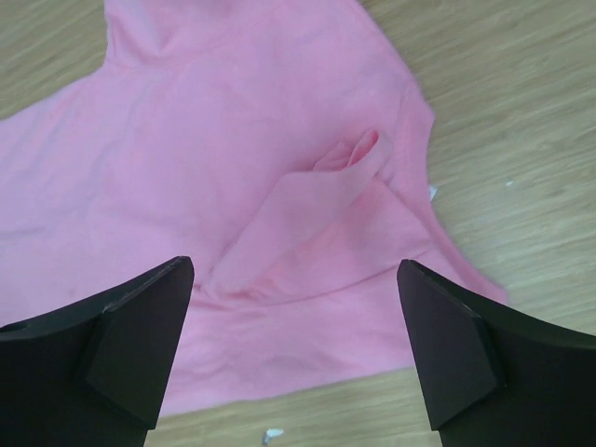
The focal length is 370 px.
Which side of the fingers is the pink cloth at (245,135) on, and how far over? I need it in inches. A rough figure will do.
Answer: Something like 2 inches to the left.
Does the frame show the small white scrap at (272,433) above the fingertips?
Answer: No.
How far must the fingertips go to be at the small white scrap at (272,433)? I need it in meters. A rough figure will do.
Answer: It measures 0.25 meters.
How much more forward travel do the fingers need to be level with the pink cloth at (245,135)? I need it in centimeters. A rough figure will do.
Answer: The pink cloth at (245,135) is 18 centimeters ahead.
